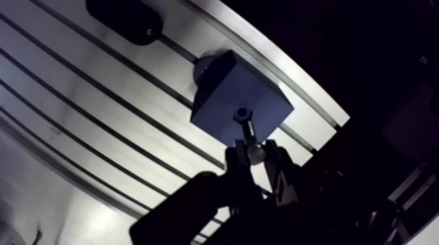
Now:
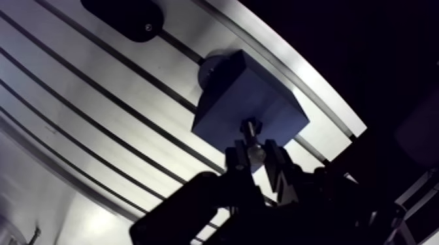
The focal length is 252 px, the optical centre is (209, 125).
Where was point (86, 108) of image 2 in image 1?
[90, 108]
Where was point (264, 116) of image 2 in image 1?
[254, 105]
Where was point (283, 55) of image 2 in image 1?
[269, 53]
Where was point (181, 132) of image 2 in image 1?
[179, 127]
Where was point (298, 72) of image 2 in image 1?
[283, 68]
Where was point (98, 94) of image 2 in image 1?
[102, 94]
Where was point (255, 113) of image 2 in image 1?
[245, 105]
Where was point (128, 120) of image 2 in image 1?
[129, 117]
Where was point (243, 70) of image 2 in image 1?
[235, 65]
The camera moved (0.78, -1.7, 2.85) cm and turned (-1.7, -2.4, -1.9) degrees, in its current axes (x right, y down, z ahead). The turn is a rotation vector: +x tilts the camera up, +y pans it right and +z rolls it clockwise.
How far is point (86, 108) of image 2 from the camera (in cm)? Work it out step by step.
In image 1: (90, 108)
Lens distortion: too large to triangulate
Estimated depth ~ 29.3 cm
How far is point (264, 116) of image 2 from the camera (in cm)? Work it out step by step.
In image 1: (254, 105)
Lens distortion: small
With the camera's turn undone = (254, 105) rotated by (1.7, 2.4, 1.9) degrees = (266, 99)
Disparity in y = 99 - 116 = -17 px
Pixels from centre = 99 - 125 = -26 px
Depth = (focal length * move down - pixels from centre * move ahead) / disparity = (252 * (-1.7) - (-26) * 2.85) / (-17) = (-428.4 - (-74.1)) / (-17) = -354.3 / (-17) = 20.8 cm
